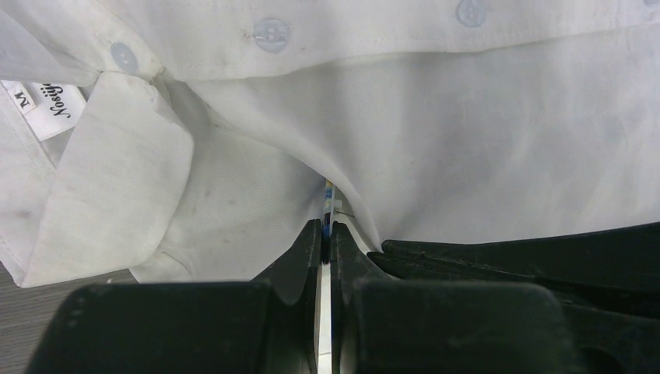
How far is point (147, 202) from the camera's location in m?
0.145

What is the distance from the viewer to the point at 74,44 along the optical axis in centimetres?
12.4

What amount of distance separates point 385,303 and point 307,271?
0.057m

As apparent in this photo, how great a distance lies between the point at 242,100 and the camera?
130mm

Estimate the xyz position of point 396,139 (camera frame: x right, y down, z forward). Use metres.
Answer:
(0.030, -0.022, 0.152)

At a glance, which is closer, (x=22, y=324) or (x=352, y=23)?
(x=352, y=23)

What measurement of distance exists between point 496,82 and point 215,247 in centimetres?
15.3

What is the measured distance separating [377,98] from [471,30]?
0.160 feet

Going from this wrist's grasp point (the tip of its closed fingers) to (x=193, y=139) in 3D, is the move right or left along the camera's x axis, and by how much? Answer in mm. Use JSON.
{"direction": "left", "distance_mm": 53}

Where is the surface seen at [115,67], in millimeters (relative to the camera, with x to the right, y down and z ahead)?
(-82, -46, 127)

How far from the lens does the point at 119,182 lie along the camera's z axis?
13.7 centimetres

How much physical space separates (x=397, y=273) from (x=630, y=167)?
0.465ft

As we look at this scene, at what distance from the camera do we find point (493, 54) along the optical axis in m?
0.149

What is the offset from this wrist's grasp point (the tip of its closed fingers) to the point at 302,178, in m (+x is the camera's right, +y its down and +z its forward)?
(-0.009, -0.022, 0.004)

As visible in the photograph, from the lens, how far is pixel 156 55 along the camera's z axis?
124 mm

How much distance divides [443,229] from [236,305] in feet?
0.478

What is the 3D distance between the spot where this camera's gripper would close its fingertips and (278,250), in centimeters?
2.9

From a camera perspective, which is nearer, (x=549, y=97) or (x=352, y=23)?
(x=352, y=23)

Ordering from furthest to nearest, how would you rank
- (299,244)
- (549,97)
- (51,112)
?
(549,97), (51,112), (299,244)

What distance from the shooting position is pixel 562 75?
0.156 m

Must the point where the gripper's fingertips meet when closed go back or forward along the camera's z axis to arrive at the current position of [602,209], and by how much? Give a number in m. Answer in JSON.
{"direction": "forward", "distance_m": 0.021}

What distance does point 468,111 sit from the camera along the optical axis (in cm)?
15.3

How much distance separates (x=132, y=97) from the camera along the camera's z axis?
0.130 metres

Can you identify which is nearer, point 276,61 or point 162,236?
point 276,61

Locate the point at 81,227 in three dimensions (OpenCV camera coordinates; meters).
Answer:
(-0.105, 0.017, 0.141)

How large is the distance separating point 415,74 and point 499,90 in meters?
0.041

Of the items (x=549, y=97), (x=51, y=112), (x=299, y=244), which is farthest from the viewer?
(x=549, y=97)
